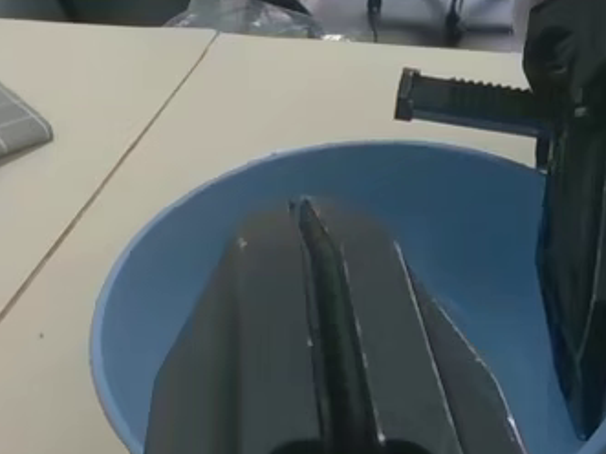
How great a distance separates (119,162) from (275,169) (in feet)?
1.12

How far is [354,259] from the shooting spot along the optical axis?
75mm

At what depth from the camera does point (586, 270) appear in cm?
16.2

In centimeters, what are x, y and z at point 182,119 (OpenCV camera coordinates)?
(-10.1, -9.0, 59.9)

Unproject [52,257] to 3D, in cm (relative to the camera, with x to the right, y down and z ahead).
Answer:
(-16.4, 2.0, 46.6)

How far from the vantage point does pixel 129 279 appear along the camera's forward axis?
0.21 m

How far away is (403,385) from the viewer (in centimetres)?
6.3

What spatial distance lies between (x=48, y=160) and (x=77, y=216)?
79mm

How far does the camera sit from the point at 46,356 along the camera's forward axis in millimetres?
402

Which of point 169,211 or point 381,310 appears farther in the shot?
point 169,211

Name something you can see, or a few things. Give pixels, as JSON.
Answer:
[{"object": "bowl", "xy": [475, 207]}]

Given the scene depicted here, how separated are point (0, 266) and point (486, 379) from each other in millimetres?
447

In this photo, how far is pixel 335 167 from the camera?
0.24m

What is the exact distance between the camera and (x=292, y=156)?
237mm

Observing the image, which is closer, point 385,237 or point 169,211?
point 385,237

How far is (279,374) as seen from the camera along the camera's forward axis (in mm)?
63

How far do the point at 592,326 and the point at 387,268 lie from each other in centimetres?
9.8
